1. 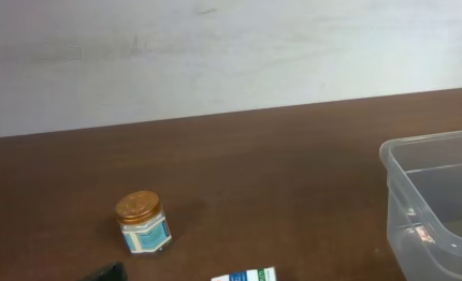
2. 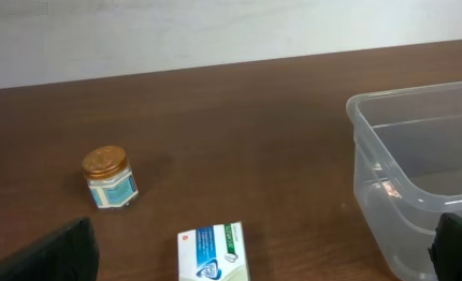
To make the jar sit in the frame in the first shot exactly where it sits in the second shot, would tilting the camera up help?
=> no
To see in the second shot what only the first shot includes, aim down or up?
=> up
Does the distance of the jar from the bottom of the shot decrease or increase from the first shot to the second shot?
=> increase
